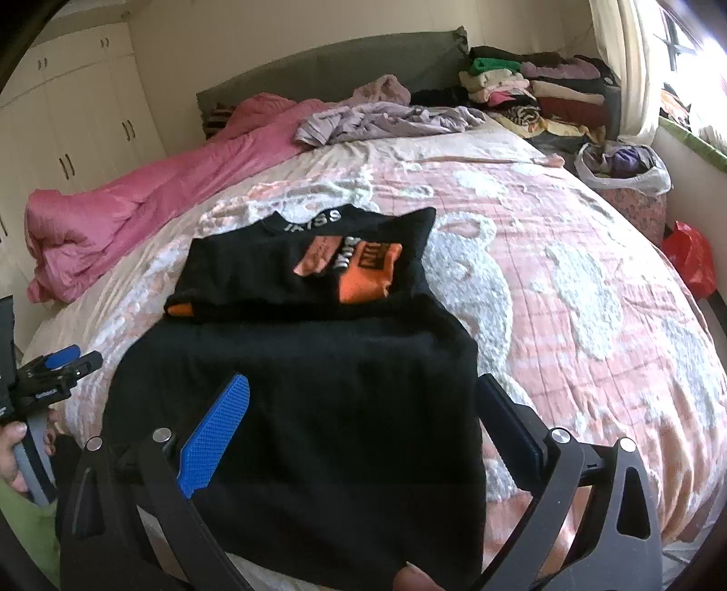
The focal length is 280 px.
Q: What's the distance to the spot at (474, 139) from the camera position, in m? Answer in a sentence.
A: I'd say 0.733 m.
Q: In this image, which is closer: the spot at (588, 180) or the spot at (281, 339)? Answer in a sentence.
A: That would be the spot at (281, 339).
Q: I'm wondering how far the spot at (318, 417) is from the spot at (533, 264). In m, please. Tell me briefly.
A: Best guess: 0.275 m.
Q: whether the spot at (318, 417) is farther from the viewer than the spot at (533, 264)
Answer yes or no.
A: no
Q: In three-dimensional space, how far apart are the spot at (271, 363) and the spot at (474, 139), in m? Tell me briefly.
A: Roughly 0.875 m in a straight line.
